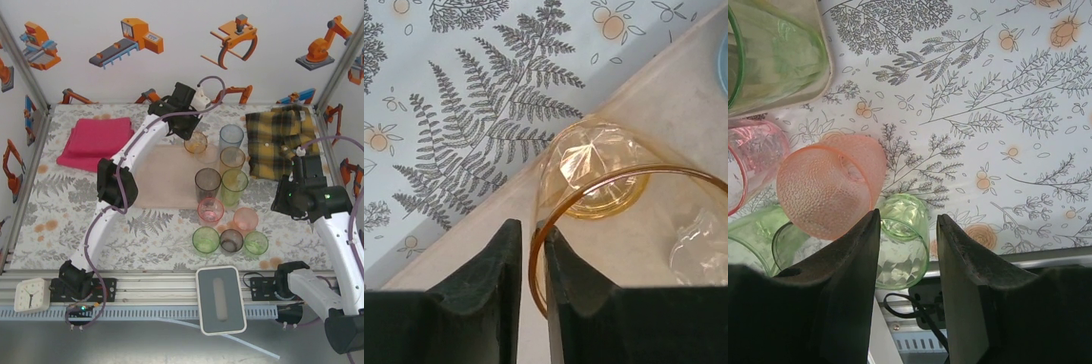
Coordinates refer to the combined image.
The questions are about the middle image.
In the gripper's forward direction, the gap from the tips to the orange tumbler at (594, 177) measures 5.9 centimeters.
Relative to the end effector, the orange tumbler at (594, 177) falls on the right.
